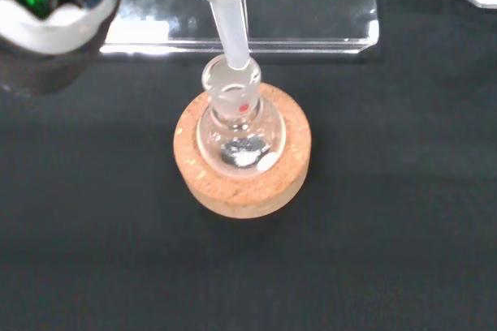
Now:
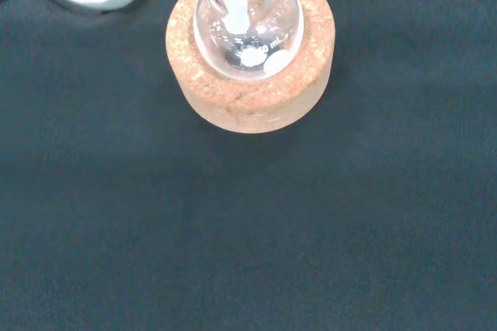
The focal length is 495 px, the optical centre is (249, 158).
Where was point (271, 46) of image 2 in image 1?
[262, 151]
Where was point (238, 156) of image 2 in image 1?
[234, 239]
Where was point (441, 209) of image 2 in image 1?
[403, 282]
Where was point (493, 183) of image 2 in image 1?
[444, 259]
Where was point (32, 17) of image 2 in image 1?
[55, 120]
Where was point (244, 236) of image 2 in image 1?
[241, 309]
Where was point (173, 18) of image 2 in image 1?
[179, 127]
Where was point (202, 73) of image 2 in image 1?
[205, 173]
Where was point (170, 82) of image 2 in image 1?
[175, 175]
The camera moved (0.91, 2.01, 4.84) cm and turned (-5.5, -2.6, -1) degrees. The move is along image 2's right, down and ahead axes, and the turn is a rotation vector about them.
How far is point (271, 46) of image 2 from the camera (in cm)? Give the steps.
Match in image 1: (262, 151)
Lens distortion: small
With the camera's turn undone = (262, 151) rotated by (5.5, 2.6, 1) degrees = (285, 104)
Parallax in y = 104 − 46 = 58 px
Pixels from centre = 104 − 158 = -54 px
Depth = (focal length × move down − pixels from centre × move ahead) / parallax = (495 × 2.01 − (-54) × 4.84) / 58 = (994.95 − (-261.36)) / 58 = 1256.31 / 58 = 21.7 cm
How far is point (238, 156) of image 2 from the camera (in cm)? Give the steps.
Match in image 1: (234, 239)
Lens distortion: small
With the camera's turn undone = (234, 239) rotated by (5.5, 2.6, 1) degrees = (256, 191)
Parallax in y = 191 − 156 = 35 px
Pixels from centre = 191 − 158 = 33 px
Depth = (focal length × move down − pixels from centre × move ahead) / parallax = (495 × 2.01 − 33 × 4.84) / 35 = (994.95 − 159.72) / 35 = 835.23 / 35 = 23.9 cm
